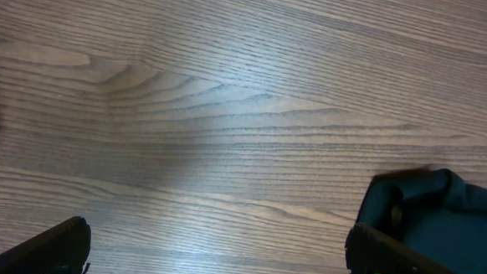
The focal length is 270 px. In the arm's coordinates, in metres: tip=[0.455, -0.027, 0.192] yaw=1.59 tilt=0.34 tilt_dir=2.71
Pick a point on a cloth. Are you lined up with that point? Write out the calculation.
Cloth: pixel (426, 208)
Where the gripper would land: (191, 141)
Error right in the picture ≈ 0.257 m
Error up in the picture ≈ -0.074 m
Picture right, in the arm's axes = (cos(yaw), sin(yaw)) = (cos(1.59), sin(1.59)) = (-0.019, 1.000)
Picture up, in the arm's axes = (-sin(yaw), cos(yaw)) = (-1.000, -0.019)
Move = error right × picture right + error up × picture up = 0.257 × (-0.019, 1.000) + (-0.074) × (-1.000, -0.019) = (0.069, 0.258) m
Target = tip + move = (0.455, -0.027) + (0.069, 0.258) = (0.524, 0.231) m
Distance to move = √(0.069² + 0.258²) = 0.267 m
Lined up (within 0.02 m)? 0.267 ≥ 0.02, so no
